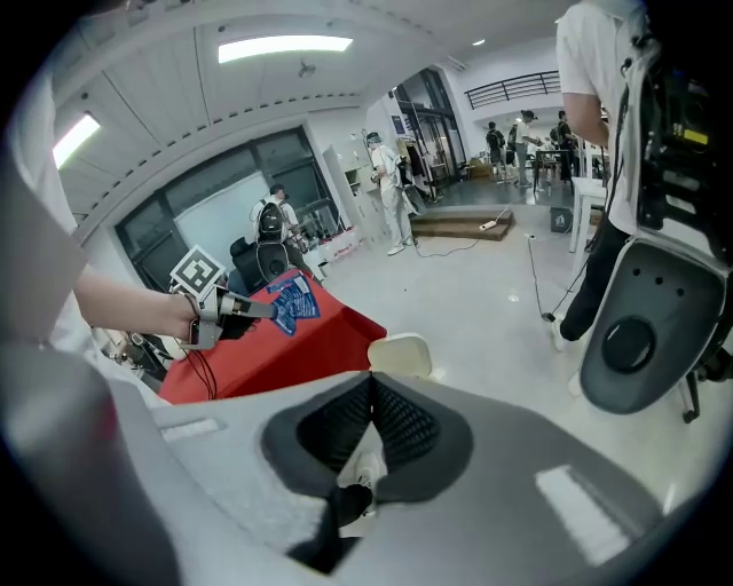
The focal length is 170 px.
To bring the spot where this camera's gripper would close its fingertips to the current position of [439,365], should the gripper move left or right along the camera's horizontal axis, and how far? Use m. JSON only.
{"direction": "right", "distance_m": 0.414}

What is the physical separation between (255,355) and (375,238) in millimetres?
2819

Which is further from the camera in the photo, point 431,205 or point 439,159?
point 439,159

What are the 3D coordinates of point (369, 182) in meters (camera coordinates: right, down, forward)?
(-0.055, -1.755, 2.595)

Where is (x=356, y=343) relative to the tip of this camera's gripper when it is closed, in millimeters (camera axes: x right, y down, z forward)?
(-34, 88, 331)

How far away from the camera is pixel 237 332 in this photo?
0.283m

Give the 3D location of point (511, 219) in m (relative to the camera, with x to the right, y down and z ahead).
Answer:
(1.920, -0.974, 1.942)

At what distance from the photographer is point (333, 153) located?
2235 mm

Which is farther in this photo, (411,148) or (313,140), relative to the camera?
(411,148)

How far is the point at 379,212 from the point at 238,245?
2206 mm

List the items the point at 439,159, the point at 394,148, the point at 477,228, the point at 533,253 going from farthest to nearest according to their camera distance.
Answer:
1. the point at 439,159
2. the point at 394,148
3. the point at 477,228
4. the point at 533,253

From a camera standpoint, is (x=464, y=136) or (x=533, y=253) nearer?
(x=533, y=253)

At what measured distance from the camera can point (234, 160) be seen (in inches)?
78.14

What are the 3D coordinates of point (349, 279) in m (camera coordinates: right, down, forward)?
(-0.310, -0.130, 2.353)

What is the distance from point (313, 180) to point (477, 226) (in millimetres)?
2849

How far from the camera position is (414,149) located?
3061 mm

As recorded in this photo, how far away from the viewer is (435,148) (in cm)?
413.2

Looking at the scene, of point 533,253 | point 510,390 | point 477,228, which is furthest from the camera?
point 477,228

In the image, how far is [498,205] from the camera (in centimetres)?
213.3

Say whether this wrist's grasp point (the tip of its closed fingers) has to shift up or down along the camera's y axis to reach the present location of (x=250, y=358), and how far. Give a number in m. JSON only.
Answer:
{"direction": "down", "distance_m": 0.113}

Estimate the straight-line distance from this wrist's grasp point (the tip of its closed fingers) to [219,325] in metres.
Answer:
0.295

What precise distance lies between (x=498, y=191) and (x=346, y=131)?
3.176 m

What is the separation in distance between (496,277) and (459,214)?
149.1 cm

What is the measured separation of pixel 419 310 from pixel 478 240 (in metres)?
1.369

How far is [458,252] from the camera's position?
76.34 inches

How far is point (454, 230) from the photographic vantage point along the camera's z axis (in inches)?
89.38

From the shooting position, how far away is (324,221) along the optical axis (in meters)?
3.140
